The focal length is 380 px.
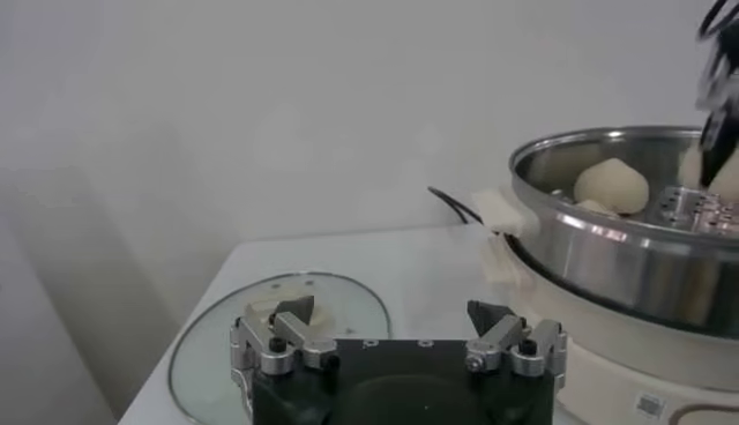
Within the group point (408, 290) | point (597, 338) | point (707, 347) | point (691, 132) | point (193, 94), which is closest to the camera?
point (707, 347)

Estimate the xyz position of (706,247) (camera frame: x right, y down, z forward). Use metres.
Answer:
(0.208, 0.021, 0.234)

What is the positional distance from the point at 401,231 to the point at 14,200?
2.472 feet

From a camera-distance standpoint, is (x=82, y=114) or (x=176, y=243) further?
(x=176, y=243)

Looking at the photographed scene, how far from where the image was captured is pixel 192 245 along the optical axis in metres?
0.771

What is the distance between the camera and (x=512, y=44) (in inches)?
23.78

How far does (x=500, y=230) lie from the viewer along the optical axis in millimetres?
332

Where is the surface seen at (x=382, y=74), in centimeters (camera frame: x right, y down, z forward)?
(1.8, -23.0, 62.8)

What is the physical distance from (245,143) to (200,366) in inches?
15.01

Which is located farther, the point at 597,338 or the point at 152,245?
the point at 152,245

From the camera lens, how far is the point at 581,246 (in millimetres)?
287

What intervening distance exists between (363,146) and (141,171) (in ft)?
1.372

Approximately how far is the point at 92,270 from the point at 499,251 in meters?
0.836

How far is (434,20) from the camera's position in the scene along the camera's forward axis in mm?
592

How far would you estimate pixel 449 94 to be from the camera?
0.640 metres

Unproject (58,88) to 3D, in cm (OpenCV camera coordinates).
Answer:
(-53.5, -21.4, 64.1)

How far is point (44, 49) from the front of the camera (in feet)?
2.015

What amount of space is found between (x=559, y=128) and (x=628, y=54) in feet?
0.485

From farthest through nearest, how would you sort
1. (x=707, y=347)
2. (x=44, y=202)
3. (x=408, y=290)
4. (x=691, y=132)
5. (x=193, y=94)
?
(x=44, y=202) > (x=193, y=94) > (x=408, y=290) > (x=691, y=132) > (x=707, y=347)

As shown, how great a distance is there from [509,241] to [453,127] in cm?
33.9

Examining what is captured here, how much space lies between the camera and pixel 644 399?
29.6 cm

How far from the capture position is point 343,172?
703mm

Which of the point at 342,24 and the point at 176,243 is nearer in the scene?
the point at 342,24
